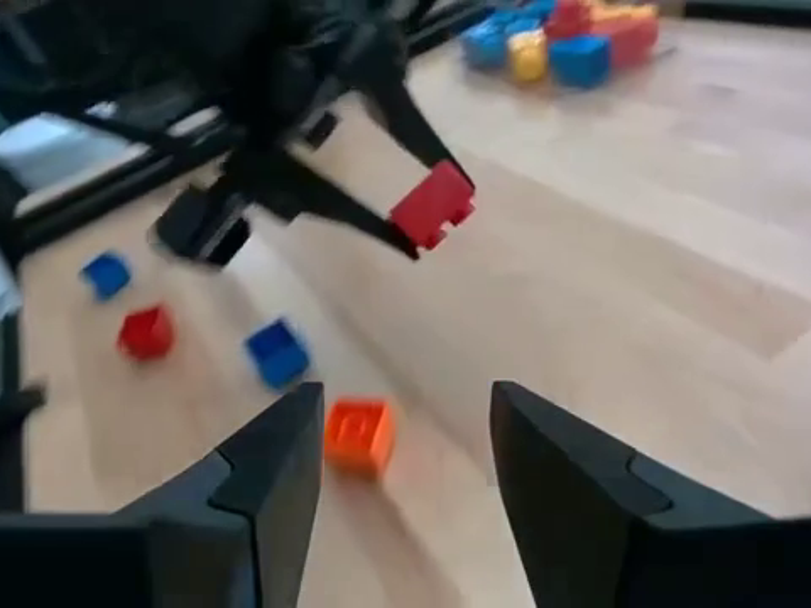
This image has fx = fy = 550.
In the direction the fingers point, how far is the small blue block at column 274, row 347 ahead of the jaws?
Roughly 22.2 centimetres.
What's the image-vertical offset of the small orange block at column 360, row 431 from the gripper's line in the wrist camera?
10.2 centimetres down.
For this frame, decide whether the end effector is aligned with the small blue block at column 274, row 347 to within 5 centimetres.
No.
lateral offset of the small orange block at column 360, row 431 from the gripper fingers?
0.8 centimetres to the left.
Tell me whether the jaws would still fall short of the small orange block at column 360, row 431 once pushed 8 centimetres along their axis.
Yes.
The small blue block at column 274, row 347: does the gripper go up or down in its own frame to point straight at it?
Down.
